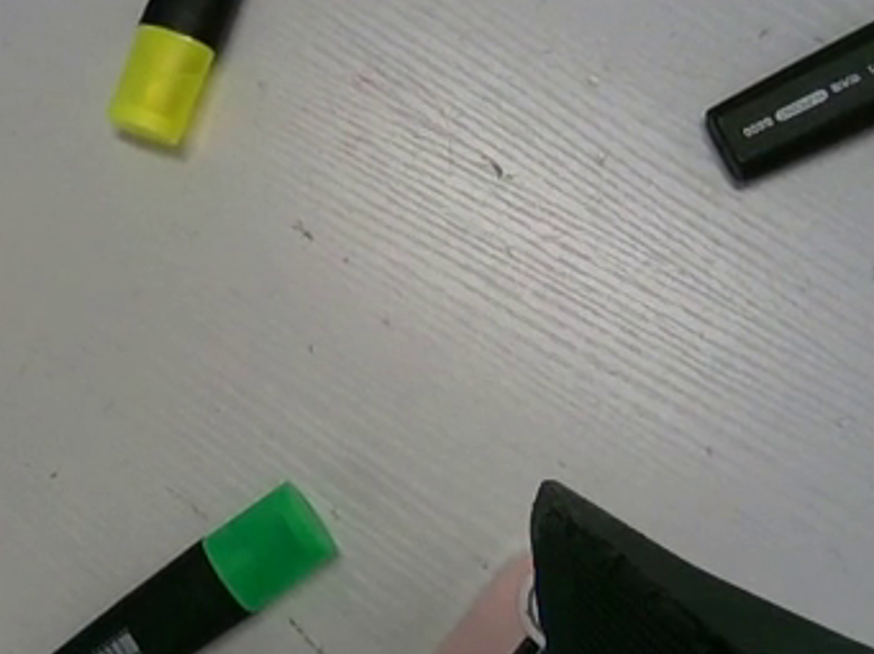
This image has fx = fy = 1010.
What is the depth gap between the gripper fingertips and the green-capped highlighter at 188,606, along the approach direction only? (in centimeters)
5.9
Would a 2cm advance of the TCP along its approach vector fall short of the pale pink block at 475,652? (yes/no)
Yes
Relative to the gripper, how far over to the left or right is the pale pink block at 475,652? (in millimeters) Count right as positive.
+57
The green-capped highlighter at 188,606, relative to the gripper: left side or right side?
left
